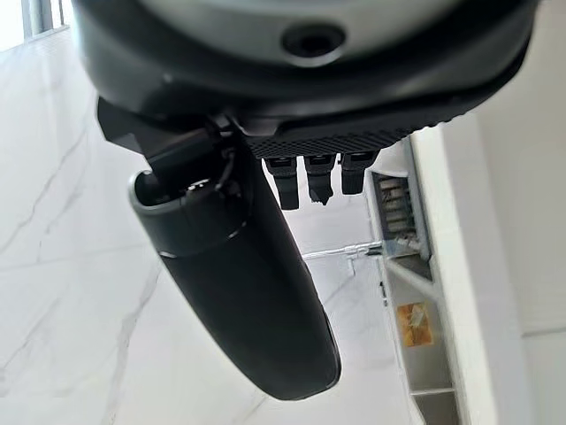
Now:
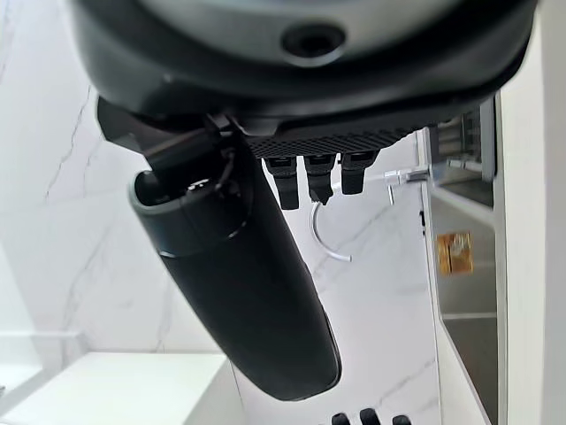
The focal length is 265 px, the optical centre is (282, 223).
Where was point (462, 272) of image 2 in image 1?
[423, 343]
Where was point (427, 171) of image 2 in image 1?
[381, 246]
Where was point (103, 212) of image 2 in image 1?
[54, 283]
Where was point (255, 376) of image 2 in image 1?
on the gripper
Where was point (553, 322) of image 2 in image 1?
[500, 393]
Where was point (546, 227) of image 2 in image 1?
[478, 301]
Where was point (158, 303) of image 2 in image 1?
[102, 390]
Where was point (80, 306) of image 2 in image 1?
[7, 394]
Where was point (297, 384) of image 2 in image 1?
on the gripper
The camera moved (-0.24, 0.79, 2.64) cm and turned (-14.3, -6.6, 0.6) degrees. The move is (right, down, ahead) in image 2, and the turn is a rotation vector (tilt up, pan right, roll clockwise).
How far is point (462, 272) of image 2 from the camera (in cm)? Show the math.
Same point in image 1: (423, 343)
Lens distortion: small
With the camera's turn undone = (423, 343) rotated by (14.3, 6.6, -0.6) degrees = (453, 274)
Parallax in x = 453 − 462 = -9 px, too small to triangulate
Estimated depth ≈ 66.7 cm
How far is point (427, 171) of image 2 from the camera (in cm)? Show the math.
Same point in image 1: (381, 246)
Lens distortion: small
With the camera's turn undone = (381, 246) rotated by (14.3, 6.6, -0.6) degrees = (419, 178)
Parallax in x = 419 − 427 = -8 px, too small to triangulate
Estimated depth ≈ 60.3 cm
